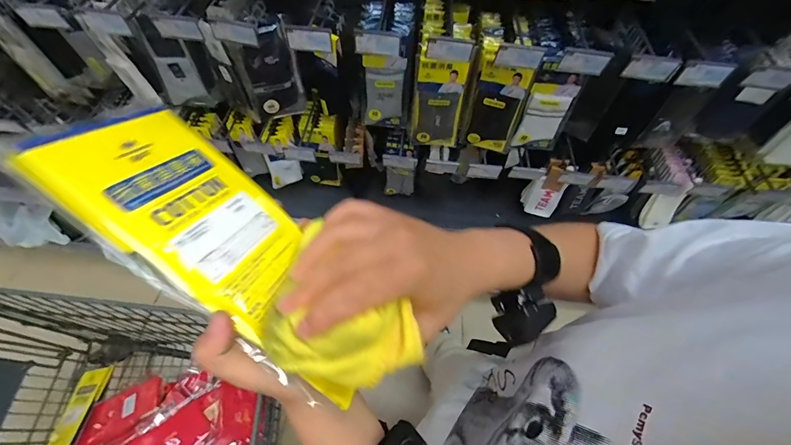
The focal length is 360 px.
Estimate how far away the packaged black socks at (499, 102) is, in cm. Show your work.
Opposite edges: (509, 68), (483, 149)
Physical size ≈ 18.6 cm
Apparent size = sqrt((509 - 483)^2 + (149 - 68)^2) = 85 px
Depth = focal length * physical size / apparent size = 360 * 18.6 / 85 = 78.8 cm
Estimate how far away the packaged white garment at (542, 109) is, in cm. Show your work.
Opposite edges: (562, 72), (528, 148)
Physical size ≈ 18.9 cm
Apparent size = sqrt((562 - 528)^2 + (148 - 72)^2) = 83 px
Depth = focal length * physical size / apparent size = 360 * 18.9 / 83 = 82.0 cm
